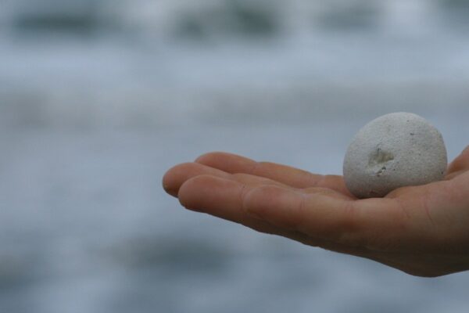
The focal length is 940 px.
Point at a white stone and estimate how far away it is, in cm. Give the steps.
Position in the image: (394, 155)
Endpoints: (343, 173), (442, 138)
Size in the image = √((442 − 343)² + (173 − 138)²) = 105 px
Real size ≈ 4.9 cm
Depth = focal length × real size / size in the image = 940 × 4.9 / 105 = 43.9 cm
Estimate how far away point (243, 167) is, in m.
0.477
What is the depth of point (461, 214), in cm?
37.6
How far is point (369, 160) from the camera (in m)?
0.439
